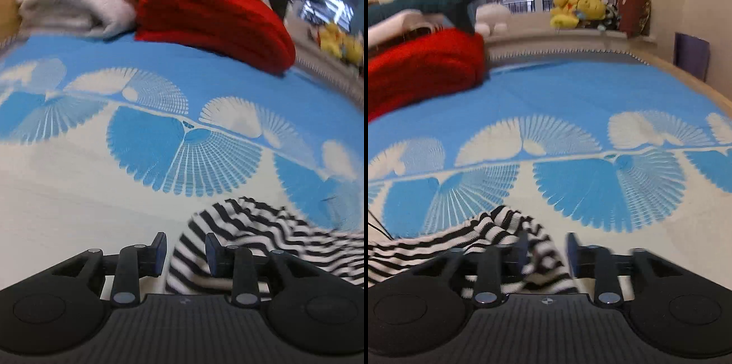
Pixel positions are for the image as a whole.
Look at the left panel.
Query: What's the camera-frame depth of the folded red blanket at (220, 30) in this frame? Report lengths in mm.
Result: The depth of the folded red blanket at (220, 30) is 512mm.
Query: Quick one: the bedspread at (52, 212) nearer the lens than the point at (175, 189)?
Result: Yes.
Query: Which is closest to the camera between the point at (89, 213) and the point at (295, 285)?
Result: When the point at (89, 213) and the point at (295, 285) are compared by distance to the camera, the closer is the point at (295, 285).
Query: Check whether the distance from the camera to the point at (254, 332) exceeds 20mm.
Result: Yes.
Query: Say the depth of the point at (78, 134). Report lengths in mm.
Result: The z-distance from the camera to the point at (78, 134) is 280mm.
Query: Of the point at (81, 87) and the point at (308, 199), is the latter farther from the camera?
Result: No.
